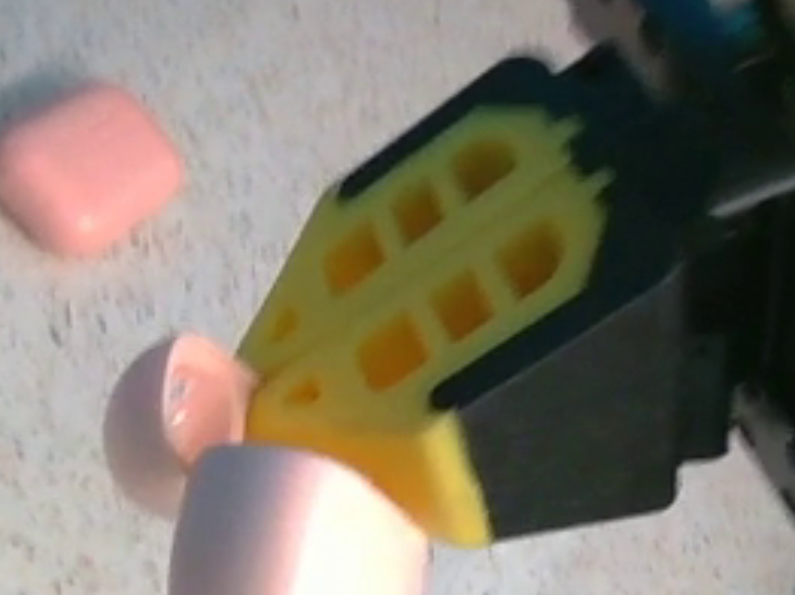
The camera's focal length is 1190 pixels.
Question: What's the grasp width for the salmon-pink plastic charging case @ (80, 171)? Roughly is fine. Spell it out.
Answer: Fifty-four millimetres

